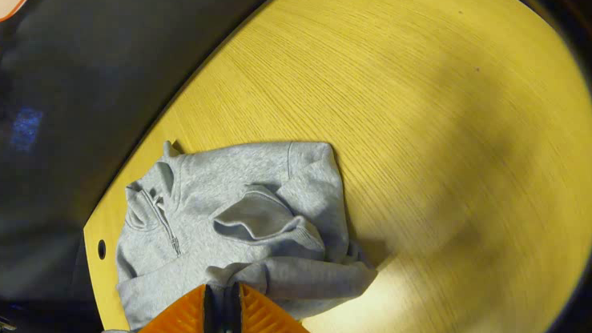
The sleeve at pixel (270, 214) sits 8.5 inches from the camera.
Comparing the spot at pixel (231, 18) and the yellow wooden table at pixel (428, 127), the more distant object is the spot at pixel (231, 18).
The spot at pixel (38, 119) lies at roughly 9.2 inches from the camera.
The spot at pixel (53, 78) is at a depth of 8.4 inches.
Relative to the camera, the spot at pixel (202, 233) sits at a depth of 10.7 inches.
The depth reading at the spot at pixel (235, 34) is 14.7 inches.
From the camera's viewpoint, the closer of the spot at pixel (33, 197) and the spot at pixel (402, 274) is the spot at pixel (402, 274).
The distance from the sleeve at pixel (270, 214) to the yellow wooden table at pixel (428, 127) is 6.7 inches.
